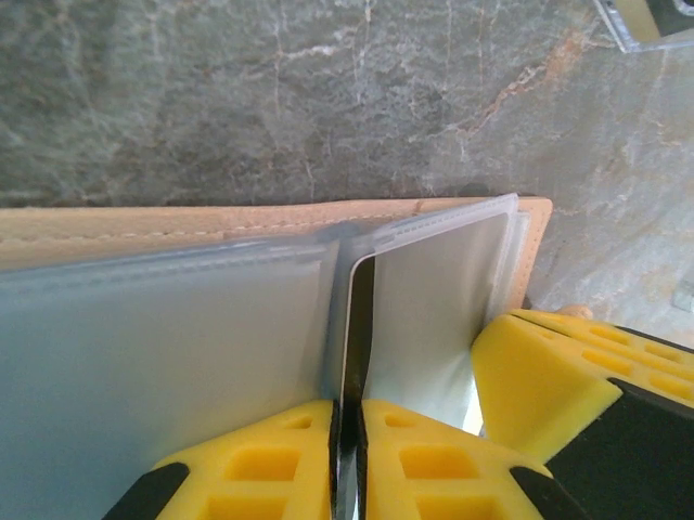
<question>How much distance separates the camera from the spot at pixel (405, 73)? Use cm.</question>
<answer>The camera's distance to the spot at pixel (405, 73) comes out to 7.7 cm.</answer>
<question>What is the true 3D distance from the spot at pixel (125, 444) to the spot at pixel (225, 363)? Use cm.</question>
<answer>The real-world distance between the spot at pixel (125, 444) and the spot at pixel (225, 363) is approximately 1.9 cm.</answer>
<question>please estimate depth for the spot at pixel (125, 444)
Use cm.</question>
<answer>Along the camera's viewing axis, the spot at pixel (125, 444) is 6.5 cm out.</answer>
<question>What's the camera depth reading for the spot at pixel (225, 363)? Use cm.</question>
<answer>Looking through the camera, the spot at pixel (225, 363) is about 7.1 cm away.</answer>
